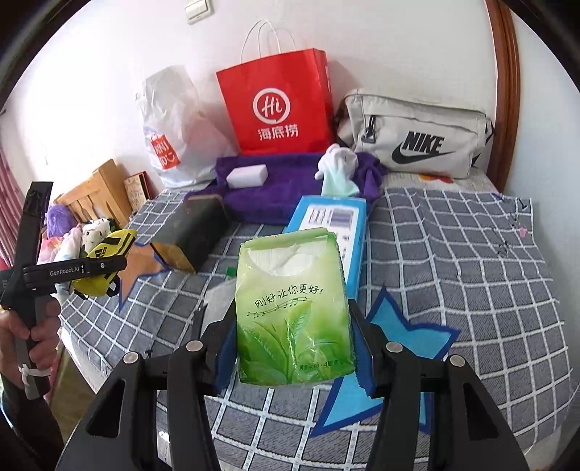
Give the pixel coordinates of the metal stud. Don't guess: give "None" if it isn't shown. None
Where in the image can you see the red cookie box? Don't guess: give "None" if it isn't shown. None
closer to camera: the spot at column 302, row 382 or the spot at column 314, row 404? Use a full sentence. Measured from the camera, the closer of the spot at column 302, row 382 and the spot at column 314, row 404 is the spot at column 302, row 382.
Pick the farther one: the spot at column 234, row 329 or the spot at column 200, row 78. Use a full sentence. Depth comparison of the spot at column 234, row 329 and the spot at column 200, row 78: the farther is the spot at column 200, row 78.
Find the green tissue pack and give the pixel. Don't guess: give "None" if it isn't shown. column 290, row 311
